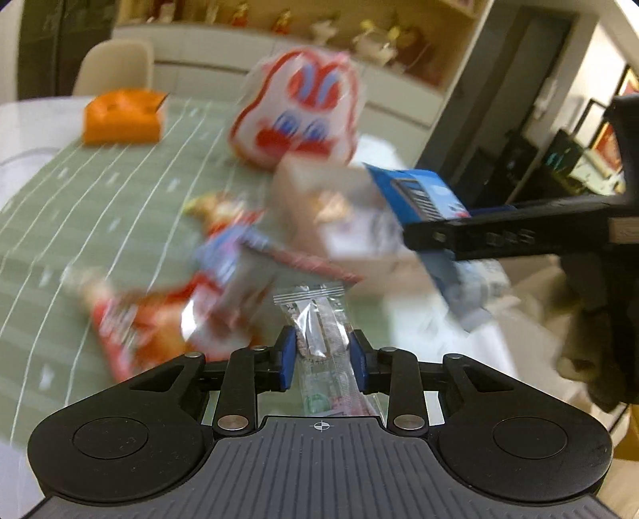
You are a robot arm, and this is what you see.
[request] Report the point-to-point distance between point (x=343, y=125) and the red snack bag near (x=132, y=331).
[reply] Somewhere around 16.1 inches.
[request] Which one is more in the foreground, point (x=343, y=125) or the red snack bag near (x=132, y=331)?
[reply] Looks like the red snack bag near (x=132, y=331).
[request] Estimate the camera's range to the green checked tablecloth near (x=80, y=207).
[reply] 11.2 inches, roughly.
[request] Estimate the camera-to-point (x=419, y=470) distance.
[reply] It's roughly 1.8 inches from the lens.
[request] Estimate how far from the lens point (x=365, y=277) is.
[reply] Somewhere near 11.9 inches.
